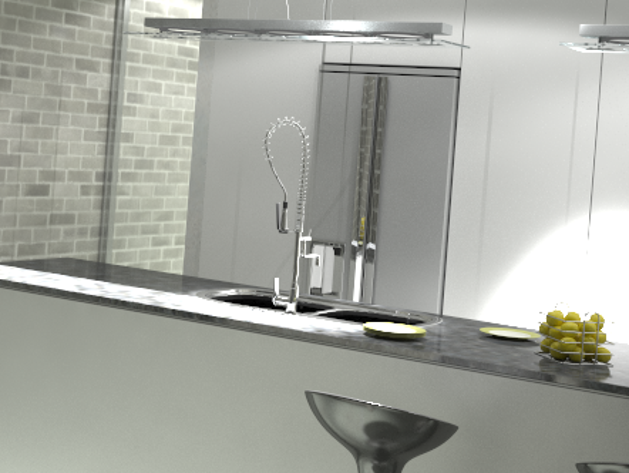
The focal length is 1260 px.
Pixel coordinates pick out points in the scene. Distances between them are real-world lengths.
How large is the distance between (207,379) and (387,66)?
242 centimetres

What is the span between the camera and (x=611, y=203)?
581 cm

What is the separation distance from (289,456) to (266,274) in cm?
231

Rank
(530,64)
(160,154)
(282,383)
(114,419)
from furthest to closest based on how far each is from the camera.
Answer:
(160,154) → (530,64) → (114,419) → (282,383)

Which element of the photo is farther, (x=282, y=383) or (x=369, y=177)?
(x=369, y=177)

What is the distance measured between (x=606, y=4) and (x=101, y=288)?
2.62 m

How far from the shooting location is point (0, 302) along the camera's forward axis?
508cm

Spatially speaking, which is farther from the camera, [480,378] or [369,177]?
[369,177]

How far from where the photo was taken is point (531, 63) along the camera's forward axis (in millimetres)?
5963

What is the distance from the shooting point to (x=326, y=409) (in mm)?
3664

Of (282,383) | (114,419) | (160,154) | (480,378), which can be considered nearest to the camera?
(480,378)

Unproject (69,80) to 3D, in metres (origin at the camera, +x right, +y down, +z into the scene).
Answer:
(-1.50, -0.95, 7.58)

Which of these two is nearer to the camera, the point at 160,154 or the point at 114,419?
the point at 114,419

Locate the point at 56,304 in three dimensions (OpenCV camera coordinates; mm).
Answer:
(-1018, 268, 4940)

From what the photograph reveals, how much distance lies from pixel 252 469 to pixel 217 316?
1.80 ft

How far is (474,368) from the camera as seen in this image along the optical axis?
13.5 ft

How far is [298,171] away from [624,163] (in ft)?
5.47

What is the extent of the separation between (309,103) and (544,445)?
293 cm

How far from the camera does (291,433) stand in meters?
4.45

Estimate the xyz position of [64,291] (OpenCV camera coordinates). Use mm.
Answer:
(-980, 216, 4919)

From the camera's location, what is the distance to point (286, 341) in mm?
4445

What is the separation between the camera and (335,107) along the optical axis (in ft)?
21.0

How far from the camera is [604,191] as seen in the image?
5827mm
